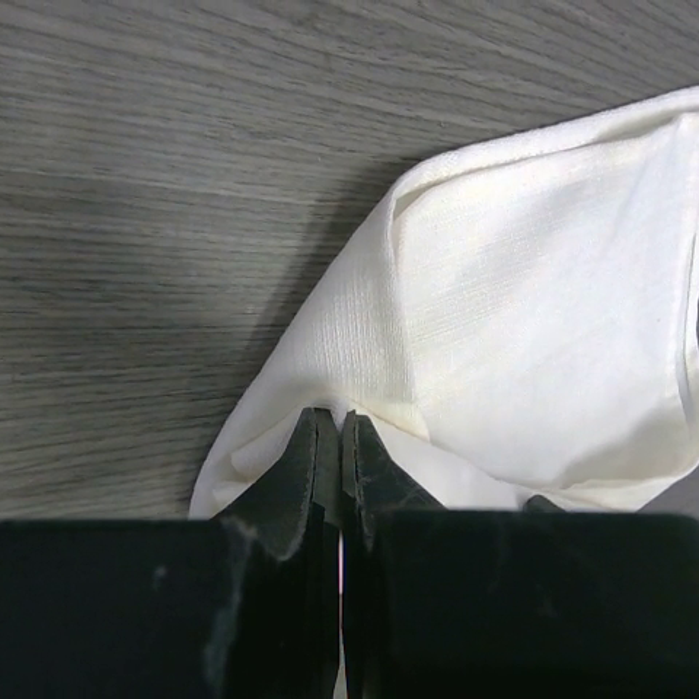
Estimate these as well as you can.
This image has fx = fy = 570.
Is the cloth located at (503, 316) within a radius of 50 mm around the gripper fingertips? -> No.
